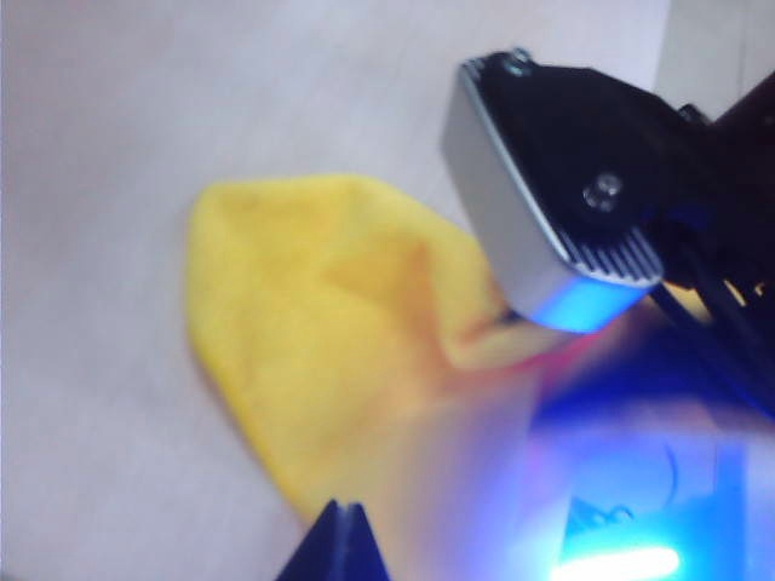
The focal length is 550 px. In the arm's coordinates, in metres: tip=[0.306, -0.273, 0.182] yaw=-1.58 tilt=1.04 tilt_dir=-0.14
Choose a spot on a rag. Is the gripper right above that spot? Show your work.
Rag: at (327, 351)
Going straight down, the gripper lands at: (289, 564)
Offset right in the image ≈ 0.005 m
Offset up in the image ≈ 0.085 m
Image right, in the arm's axes = (cos(yaw), sin(yaw)) = (cos(-1.58), sin(-1.58)) = (-0.009, -1.000)
Image up, in the arm's axes = (-sin(yaw), cos(yaw)) = (1.000, -0.009)
Move = offset right × image right + offset up × image up = 0.005 × (-0.009, -1.000) + 0.085 × (1.000, -0.009) = (0.085, -0.006) m
New position = tip + move = (0.306, -0.273) + (0.085, -0.006) = (0.391, -0.279) m
Distance to move = √(0.085² + (-0.006)²) = 0.085 m
Lined up (within 0.02 m)? 0.085 ≥ 0.02, so no
